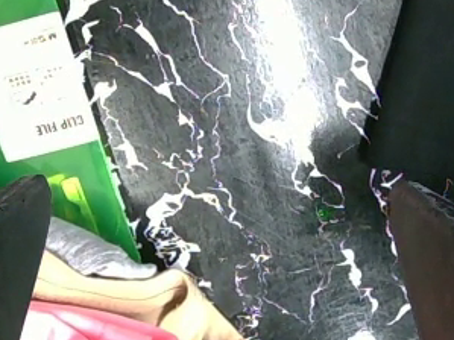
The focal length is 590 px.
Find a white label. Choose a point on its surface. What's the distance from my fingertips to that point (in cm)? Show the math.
Where the fingertips would meet: pixel (219, 196), depth ~ 14.9 cm
White label: pixel (28, 72), depth ~ 30.9 cm
Ahead = object depth - fingertip depth = 30.9 - 14.9 = 16.0 cm
Right of the fingertips ~ -10.2 cm
Down from the fingertips ~ -4.4 cm
Straight-line distance = sqrt(ahead**2 + right**2 + down**2) = sqrt(16.0**2 + (-10.2)**2 + (-4.4)**2) = 19.5 cm
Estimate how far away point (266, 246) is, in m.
0.369
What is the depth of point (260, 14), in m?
0.335
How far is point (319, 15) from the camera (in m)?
0.341
